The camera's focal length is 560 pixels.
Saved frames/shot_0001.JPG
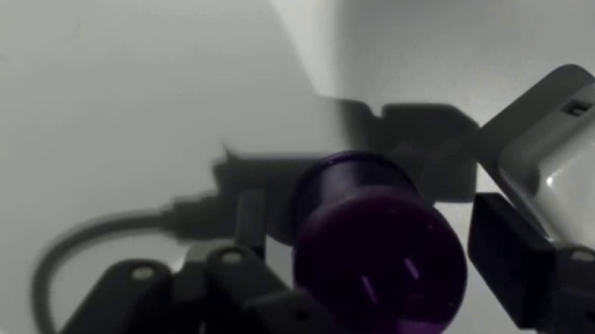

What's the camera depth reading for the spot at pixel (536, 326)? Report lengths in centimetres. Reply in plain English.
The depth is 13.4 cm.
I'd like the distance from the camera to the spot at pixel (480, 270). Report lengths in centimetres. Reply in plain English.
Its depth is about 16.1 cm.
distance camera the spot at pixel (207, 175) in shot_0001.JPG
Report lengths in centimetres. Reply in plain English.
Looks like 19.4 cm.
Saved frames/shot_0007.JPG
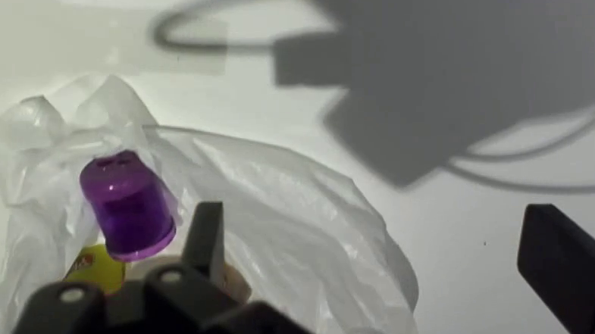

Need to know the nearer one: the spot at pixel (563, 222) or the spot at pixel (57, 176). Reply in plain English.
It's the spot at pixel (563, 222).
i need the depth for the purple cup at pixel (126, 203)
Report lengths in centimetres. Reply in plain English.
I'd estimate 32.8 cm.
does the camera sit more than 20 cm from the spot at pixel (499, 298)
Yes
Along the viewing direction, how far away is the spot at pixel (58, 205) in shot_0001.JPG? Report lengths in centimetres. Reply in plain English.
Somewhere near 19.5 cm.
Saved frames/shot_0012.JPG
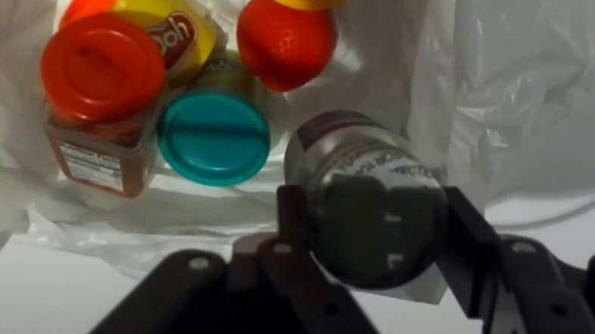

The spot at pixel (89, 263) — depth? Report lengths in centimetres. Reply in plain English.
It's 37.2 cm away.
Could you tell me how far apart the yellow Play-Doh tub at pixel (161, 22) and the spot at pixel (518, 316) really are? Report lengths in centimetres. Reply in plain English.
Around 18.3 cm, point to point.
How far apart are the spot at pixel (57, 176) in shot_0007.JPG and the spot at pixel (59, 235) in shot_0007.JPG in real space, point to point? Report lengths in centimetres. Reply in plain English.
About 3.5 cm.
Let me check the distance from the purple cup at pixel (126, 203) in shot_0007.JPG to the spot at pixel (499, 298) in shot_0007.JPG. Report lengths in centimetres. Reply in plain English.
Somewhere around 29.6 cm.
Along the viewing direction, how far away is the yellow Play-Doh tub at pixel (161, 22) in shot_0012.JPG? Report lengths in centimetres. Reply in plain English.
That's 22.9 cm.
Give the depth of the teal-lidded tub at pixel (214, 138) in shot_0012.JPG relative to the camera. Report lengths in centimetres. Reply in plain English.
24.1 cm.
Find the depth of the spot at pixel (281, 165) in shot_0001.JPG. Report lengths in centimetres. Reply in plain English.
Depth: 19.3 cm.
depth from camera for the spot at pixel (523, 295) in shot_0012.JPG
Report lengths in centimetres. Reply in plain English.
10.4 cm.
